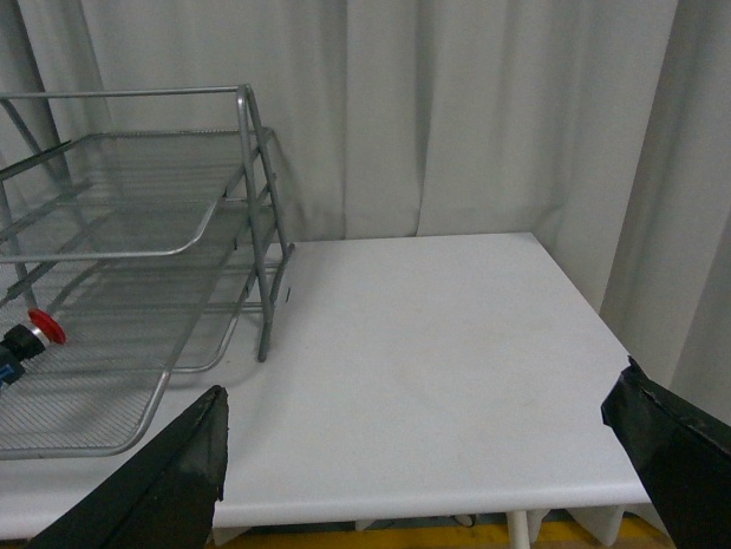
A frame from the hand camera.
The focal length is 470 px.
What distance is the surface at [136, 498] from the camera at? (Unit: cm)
I'd estimate 6.8 cm.
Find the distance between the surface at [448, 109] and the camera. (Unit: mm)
Maybe 659 mm.
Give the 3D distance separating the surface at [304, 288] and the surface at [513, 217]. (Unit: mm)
I'd say 362 mm.
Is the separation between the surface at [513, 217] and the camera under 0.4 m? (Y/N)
N
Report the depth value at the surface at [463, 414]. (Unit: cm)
About 44.1 cm.
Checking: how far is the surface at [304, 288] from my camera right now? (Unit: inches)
I'd say 25.3 in.
